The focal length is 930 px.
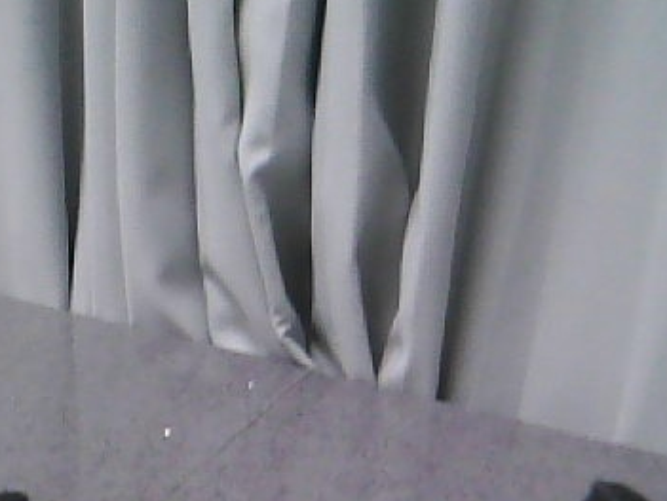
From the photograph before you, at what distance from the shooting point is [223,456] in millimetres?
499

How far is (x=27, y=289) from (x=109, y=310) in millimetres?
74

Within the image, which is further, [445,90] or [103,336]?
[103,336]

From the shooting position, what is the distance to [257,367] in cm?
62.6

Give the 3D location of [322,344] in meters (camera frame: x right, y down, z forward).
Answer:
(-0.008, 0.064, 0.630)

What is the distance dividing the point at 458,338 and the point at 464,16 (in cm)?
20.4

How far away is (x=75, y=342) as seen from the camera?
25.05 inches

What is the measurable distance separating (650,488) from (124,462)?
287 mm

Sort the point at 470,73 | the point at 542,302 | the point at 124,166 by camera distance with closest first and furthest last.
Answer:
the point at 470,73
the point at 542,302
the point at 124,166

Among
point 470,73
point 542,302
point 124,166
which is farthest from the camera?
point 124,166

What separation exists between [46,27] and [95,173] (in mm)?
108

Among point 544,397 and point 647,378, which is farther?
point 544,397

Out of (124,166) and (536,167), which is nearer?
(536,167)

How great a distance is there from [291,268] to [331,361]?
0.226 ft

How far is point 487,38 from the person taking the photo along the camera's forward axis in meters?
0.560

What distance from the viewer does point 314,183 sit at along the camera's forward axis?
0.593 metres

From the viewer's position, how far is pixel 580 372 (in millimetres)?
583

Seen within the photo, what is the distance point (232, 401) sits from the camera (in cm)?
56.8

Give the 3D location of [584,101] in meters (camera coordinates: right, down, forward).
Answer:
(0.148, -0.088, 0.561)

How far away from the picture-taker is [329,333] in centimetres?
61.9

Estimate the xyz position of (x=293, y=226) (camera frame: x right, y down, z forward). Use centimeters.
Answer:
(-2.6, -1.6, 61.4)

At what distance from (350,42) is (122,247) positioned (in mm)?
227

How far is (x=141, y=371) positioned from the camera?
1.969 feet
